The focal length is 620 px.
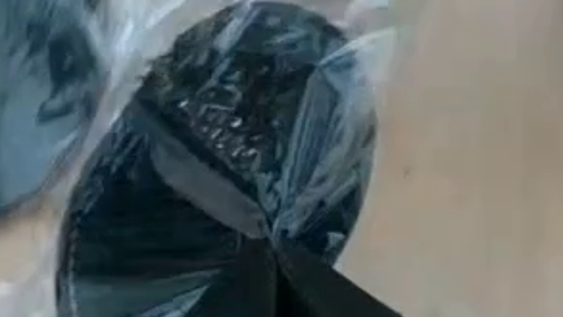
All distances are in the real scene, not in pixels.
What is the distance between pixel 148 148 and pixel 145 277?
0.088ft

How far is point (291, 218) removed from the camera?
0.369 ft

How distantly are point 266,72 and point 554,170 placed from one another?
14.0cm

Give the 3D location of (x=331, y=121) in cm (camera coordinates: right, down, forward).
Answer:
(0.9, -0.7, 11.6)

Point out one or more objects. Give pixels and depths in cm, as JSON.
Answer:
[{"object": "round dark packet", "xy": [223, 175], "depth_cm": 12.0}]

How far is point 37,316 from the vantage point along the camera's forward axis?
0.579ft

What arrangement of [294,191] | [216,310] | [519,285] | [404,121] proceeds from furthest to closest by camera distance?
[404,121] → [519,285] → [294,191] → [216,310]

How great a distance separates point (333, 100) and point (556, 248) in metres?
0.12

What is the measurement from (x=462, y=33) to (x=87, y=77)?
142 mm

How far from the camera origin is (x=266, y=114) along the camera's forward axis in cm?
11.9

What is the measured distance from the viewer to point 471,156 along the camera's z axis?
0.22 m

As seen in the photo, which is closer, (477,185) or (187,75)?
(187,75)

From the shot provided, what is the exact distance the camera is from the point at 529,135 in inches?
8.97

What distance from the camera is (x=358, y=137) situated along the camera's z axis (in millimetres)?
115

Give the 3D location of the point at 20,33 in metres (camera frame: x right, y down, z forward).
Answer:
(-0.092, -0.044, 0.208)

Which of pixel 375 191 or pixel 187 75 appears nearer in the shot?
pixel 187 75

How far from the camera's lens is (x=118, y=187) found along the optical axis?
0.13 m

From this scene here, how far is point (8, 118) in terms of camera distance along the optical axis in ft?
0.64
